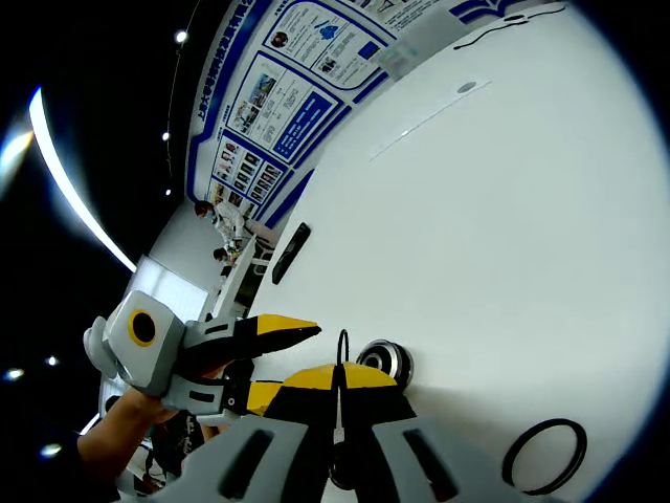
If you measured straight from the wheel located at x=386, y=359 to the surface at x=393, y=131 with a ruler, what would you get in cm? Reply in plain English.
roughly 43.3 cm
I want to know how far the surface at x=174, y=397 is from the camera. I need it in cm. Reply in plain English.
Depth: 11.0 cm.
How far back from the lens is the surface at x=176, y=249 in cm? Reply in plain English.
It's 342.2 cm away.
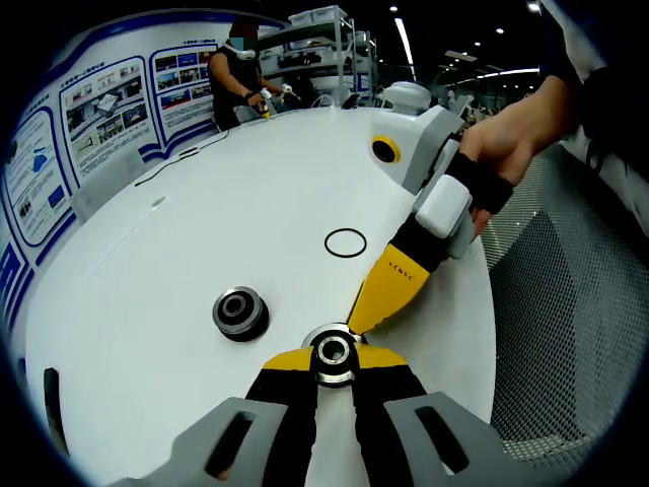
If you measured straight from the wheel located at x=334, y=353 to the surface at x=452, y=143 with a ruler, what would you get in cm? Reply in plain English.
roughly 15.9 cm
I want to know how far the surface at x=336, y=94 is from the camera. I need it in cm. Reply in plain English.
Depth: 198.5 cm.
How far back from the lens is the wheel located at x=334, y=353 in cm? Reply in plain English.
It's 12.9 cm away.
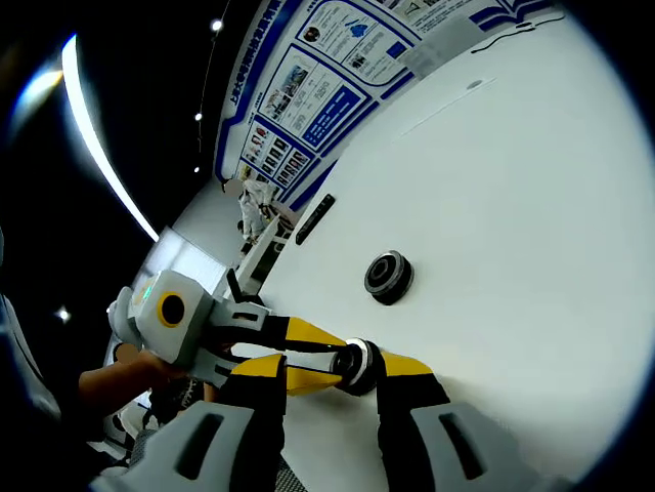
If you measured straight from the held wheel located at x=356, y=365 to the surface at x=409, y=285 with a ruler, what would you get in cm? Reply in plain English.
roughly 7.6 cm
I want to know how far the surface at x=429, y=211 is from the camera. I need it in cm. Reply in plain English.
Depth: 20.1 cm.
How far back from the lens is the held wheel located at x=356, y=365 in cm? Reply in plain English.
It's 13.6 cm away.
